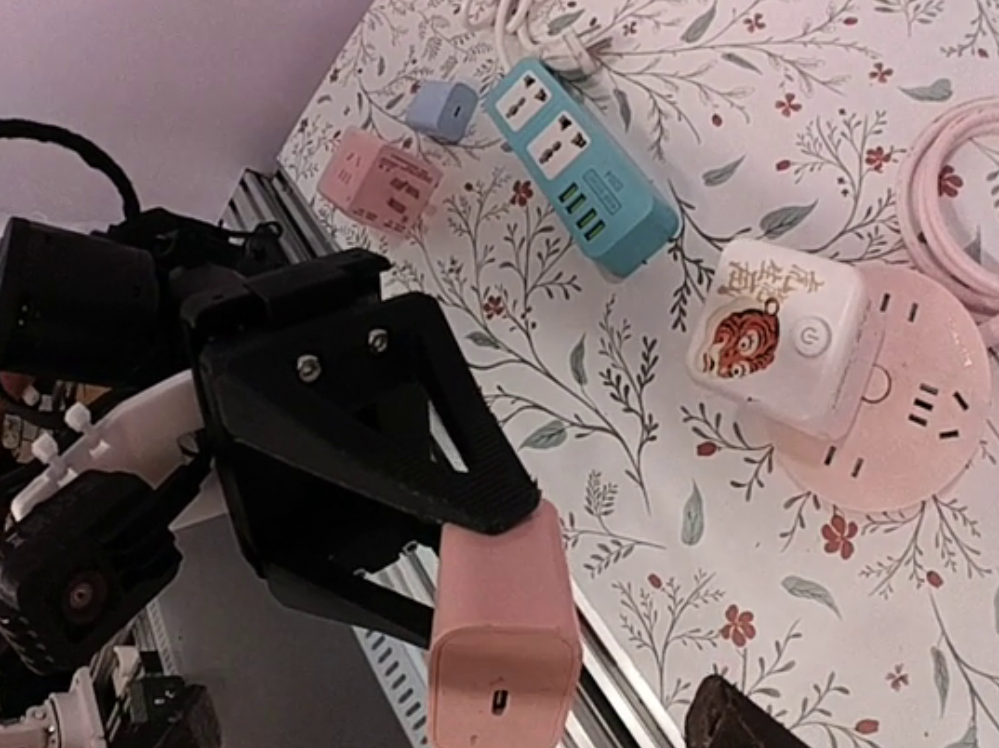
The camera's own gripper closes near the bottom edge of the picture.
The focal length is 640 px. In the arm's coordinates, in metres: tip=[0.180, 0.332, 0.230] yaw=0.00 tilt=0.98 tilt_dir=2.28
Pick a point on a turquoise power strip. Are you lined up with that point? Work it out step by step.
Turquoise power strip: at (583, 164)
Going straight down, the gripper lands at: (525, 700)
Offset right in the picture: about -0.071 m (as if seen from straight overhead; perspective puts the point's pixel right of the landing spot)
Offset up in the picture: about 0.229 m
Picture right, in the arm's axes = (cos(yaw), sin(yaw)) = (cos(0.00), sin(0.00)) = (1.000, 0.000)
Picture up, in the arm's axes = (-sin(yaw), cos(yaw)) = (0.000, 1.000)
Move = offset right * picture right + offset up * picture up = -0.071 * (1.000, 0.000) + 0.229 * (0.000, 1.000) = (-0.071, 0.229) m
Goal = tip + move = (0.180, 0.332) + (-0.071, 0.229) = (0.109, 0.561) m
Distance to move = sqrt((-0.071)^2 + 0.229^2) = 0.240 m
Lined up (within 0.02 m)? 0.240 >= 0.02, so no
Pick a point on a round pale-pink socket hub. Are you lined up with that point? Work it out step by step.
Round pale-pink socket hub: at (908, 419)
Going straight down, the gripper lands at: (525, 700)
Offset right in the picture: about 0.062 m
Offset up in the picture: about 0.065 m
Picture right, in the arm's axes = (cos(yaw), sin(yaw)) = (cos(0.00), sin(0.00)) = (1.000, 0.000)
Picture up, in the arm's axes = (-sin(yaw), cos(yaw)) = (0.000, 1.000)
Move = offset right * picture right + offset up * picture up = 0.062 * (1.000, 0.000) + 0.065 * (0.000, 1.000) = (0.062, 0.065) m
Goal = tip + move = (0.180, 0.332) + (0.062, 0.065) = (0.242, 0.397) m
Distance to move = sqrt(0.062^2 + 0.065^2) = 0.090 m
Lined up (within 0.02 m)? 0.090 >= 0.02, so no
